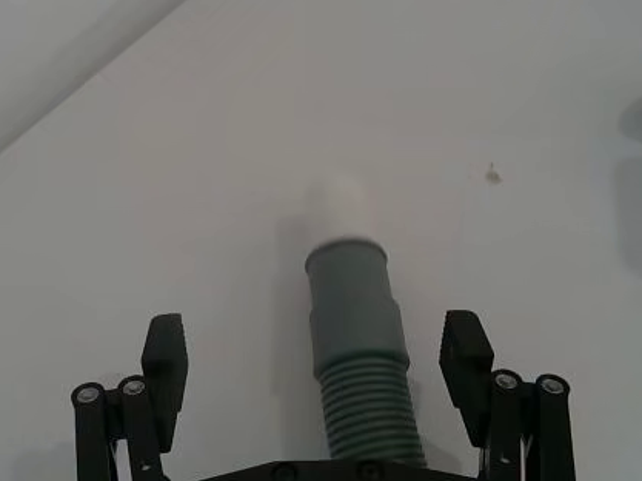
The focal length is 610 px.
The short hose @ (x=364, y=392) from the surface at (x=550, y=3), distance? Round it. Write numbers in words. Twenty-two centimetres.
Pick the nearer of the surface at (x=545, y=116) and the short hose @ (x=364, y=392). The short hose @ (x=364, y=392).
depth check: the surface at (x=234, y=289) beyond the surface at (x=550, y=3)? True or false? False.
what is distance of the surface at (x=119, y=224) to the camera
Round it. Write numbers in words. Eighteen centimetres.
How far from the camera would you say the surface at (x=110, y=170) is? Round it. Write numbers in words. Twenty centimetres.
Find the depth of the surface at (x=116, y=238). Round it. Write numbers in words. Eighteen centimetres.
From the camera, how far is the surface at (x=404, y=218)? Round it. Write numbers in words. Twenty centimetres.
Quick check: how far is the surface at (x=234, y=289) from the surface at (x=116, y=238)? Round it. Write numbers in words. Four centimetres.
